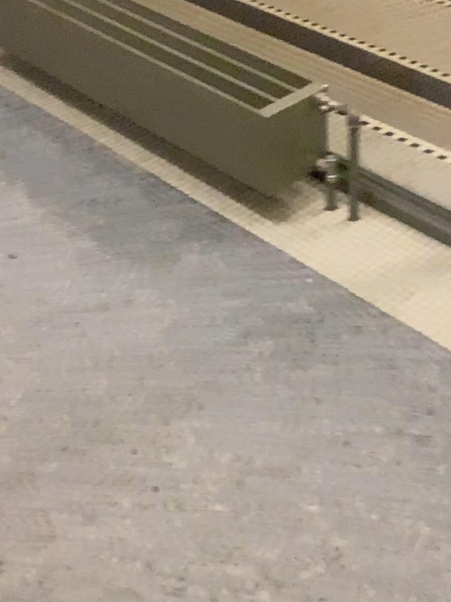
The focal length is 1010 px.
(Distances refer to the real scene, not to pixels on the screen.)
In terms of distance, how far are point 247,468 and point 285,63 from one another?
1.59 metres

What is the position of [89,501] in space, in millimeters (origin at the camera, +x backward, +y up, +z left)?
(-1727, -328, 223)

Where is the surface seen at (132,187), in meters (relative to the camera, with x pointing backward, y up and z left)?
(-2.44, 0.27, 0.22)

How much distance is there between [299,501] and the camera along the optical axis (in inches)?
67.1

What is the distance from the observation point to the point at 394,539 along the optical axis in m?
1.64

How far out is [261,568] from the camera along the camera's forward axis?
1.61m

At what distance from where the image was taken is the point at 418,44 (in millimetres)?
2995

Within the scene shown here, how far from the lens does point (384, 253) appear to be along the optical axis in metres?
2.20

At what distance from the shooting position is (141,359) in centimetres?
198

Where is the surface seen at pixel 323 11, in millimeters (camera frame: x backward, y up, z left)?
(-3219, 947, -318)

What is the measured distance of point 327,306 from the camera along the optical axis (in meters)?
2.07

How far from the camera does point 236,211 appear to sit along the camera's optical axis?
2.34 metres

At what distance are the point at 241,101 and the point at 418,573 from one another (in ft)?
3.54

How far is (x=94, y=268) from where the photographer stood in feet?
7.24
